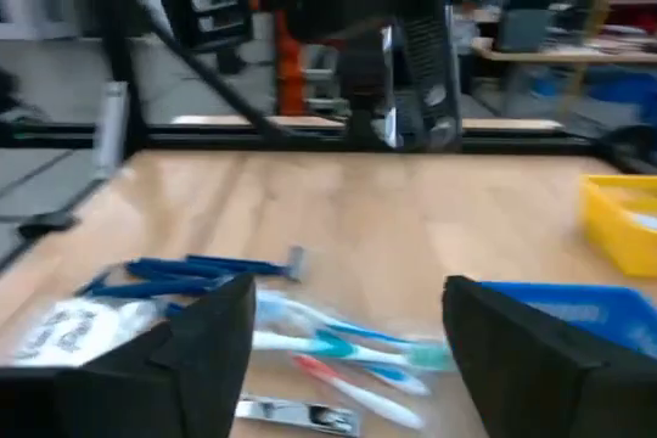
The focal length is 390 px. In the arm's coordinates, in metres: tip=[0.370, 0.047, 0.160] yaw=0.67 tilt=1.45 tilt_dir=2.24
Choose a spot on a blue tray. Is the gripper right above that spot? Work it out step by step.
Blue tray: pixel (611, 310)
Spot straight below the gripper: below the picture
Offset right in the picture ≈ 0.190 m
Offset up in the picture ≈ 0.116 m
Picture right, in the arm's axes = (cos(yaw), sin(yaw)) = (cos(0.67), sin(0.67)) = (0.784, 0.621)
Picture up, in the arm's axes = (-sin(yaw), cos(yaw)) = (-0.621, 0.784)
Move = offset right × picture right + offset up × picture up = 0.190 × (0.784, 0.621) + 0.116 × (-0.621, 0.784) = (0.077, 0.209) m
Target = tip + move = (0.370, 0.047) + (0.077, 0.209) = (0.447, 0.256) m
Length of the move = √(0.077² + 0.209²) = 0.223 m
Lined up (within 0.02 m)? 0.223 ≥ 0.02, so no
